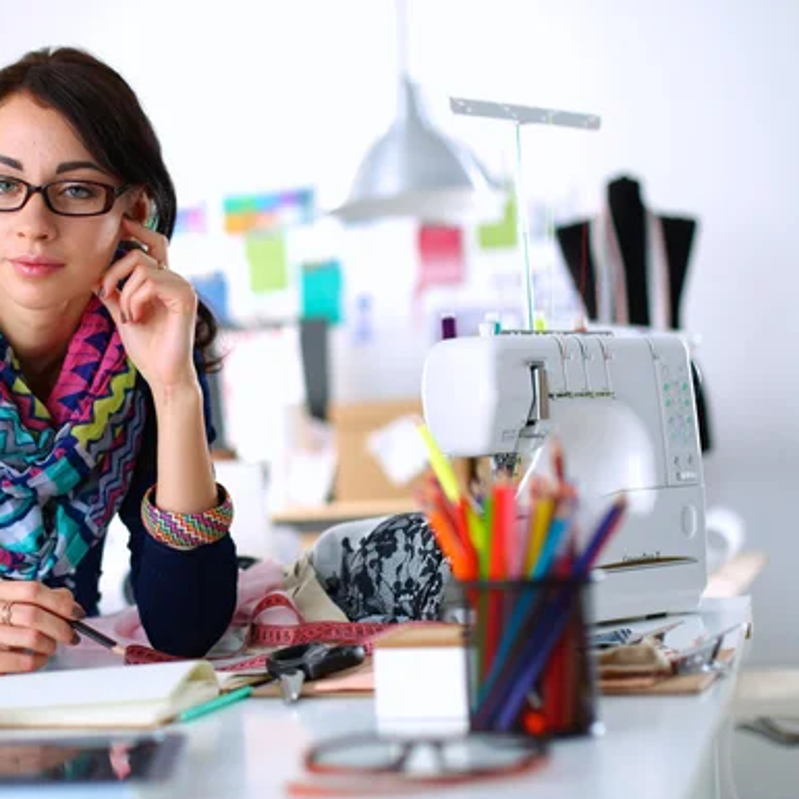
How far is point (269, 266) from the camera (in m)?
5.016
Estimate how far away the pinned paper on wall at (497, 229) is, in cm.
480.9
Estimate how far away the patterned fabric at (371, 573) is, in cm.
159.4
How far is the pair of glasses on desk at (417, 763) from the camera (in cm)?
90.4
